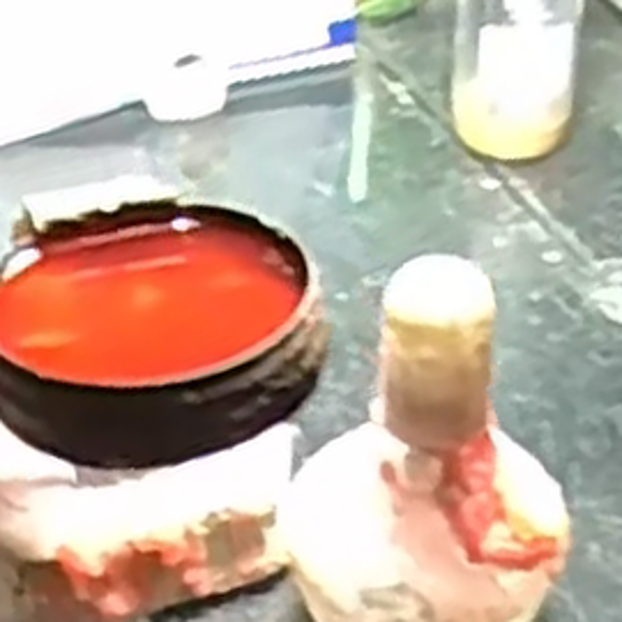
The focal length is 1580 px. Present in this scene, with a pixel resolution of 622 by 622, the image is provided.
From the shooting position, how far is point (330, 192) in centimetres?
64.0

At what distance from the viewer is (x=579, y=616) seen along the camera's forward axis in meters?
0.455

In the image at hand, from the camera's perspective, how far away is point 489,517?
0.395 meters

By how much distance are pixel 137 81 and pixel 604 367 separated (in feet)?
0.810

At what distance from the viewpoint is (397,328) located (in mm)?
380

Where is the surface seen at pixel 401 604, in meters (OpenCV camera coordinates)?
(0.023, 0.074, 0.394)

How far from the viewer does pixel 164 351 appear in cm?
33.6

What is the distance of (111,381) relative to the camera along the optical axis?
0.327 m

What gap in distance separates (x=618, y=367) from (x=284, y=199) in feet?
0.533

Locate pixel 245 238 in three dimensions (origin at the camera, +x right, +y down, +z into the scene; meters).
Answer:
(-0.015, -0.017, 0.380)

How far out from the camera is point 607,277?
59.5 cm

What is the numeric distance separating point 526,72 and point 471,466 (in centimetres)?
28.3

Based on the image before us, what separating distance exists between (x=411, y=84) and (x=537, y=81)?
0.092m

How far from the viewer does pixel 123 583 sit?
0.445m

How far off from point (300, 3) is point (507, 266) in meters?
0.173

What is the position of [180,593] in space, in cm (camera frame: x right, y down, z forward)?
(-3.7, 8.1, 45.7)

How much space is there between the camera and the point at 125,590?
44.8cm

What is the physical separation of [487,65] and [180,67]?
0.431 ft
